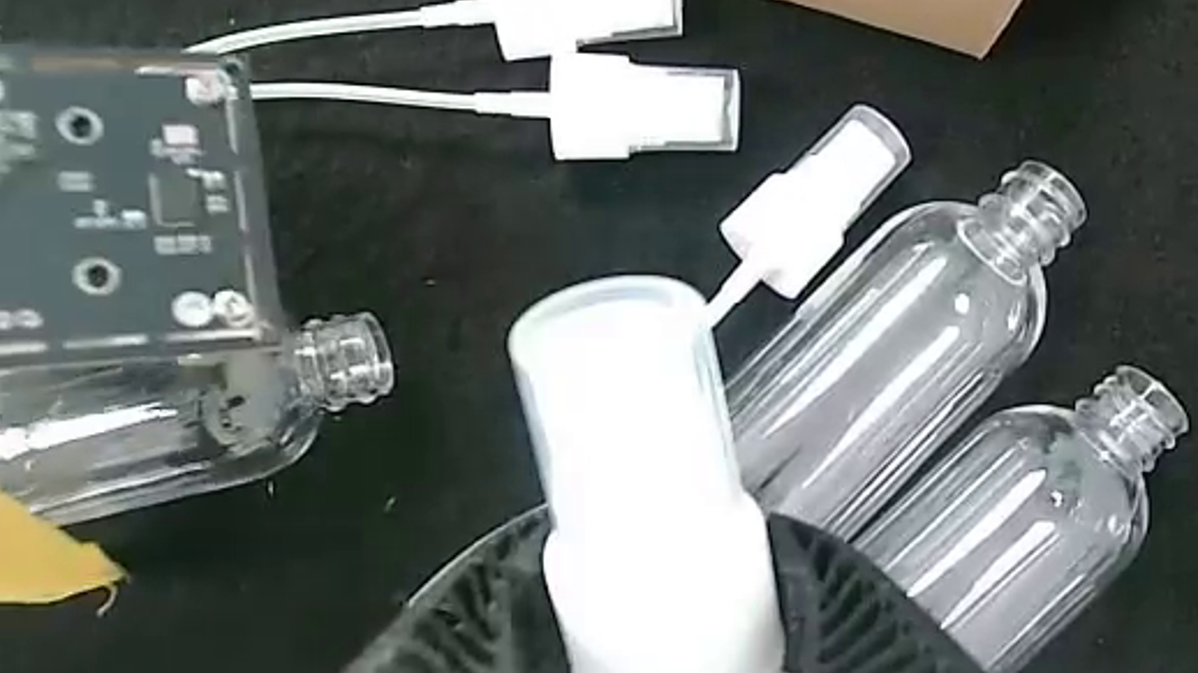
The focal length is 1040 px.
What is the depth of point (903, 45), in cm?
24.6
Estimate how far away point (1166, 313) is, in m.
0.241
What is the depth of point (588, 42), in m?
0.244
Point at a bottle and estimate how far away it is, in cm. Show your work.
Pixel: (930, 315)
Endpoints: (838, 268), (977, 404)
Span in pixels = sqrt((977 - 838)**2 + (404 - 268)**2) = 194 px
Physical span ~ 4.2 cm
Depth = focal length * physical span / span in pixels = 1040 * 4.2 / 194 = 22.5 cm
